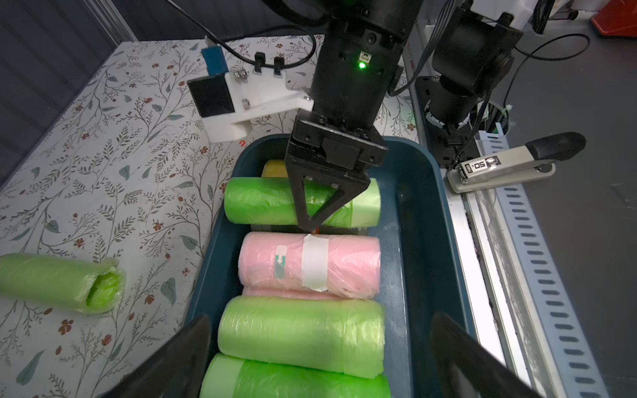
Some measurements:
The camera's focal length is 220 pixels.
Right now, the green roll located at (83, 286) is 30.3 cm from the gripper tips.
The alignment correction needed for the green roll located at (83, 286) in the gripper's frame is 25.9 cm left and 10.4 cm down.
